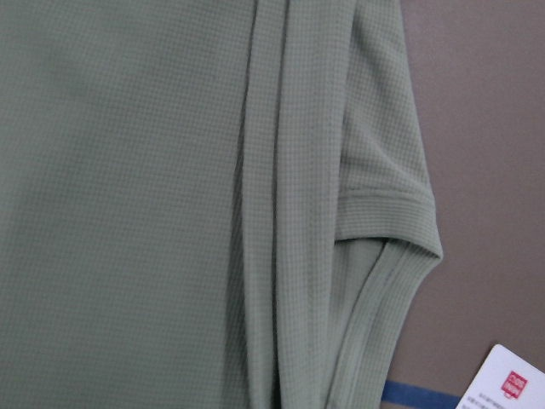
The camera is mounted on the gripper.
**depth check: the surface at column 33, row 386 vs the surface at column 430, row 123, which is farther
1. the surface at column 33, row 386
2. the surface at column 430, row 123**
2

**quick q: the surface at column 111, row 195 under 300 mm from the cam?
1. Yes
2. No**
1

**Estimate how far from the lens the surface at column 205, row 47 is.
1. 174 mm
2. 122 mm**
1

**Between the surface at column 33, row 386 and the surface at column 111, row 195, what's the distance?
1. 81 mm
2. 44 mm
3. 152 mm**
1

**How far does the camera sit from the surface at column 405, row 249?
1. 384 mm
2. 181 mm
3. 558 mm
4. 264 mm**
2

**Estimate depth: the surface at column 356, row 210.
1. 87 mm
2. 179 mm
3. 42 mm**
2

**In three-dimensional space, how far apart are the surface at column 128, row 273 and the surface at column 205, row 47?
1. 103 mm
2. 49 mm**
1

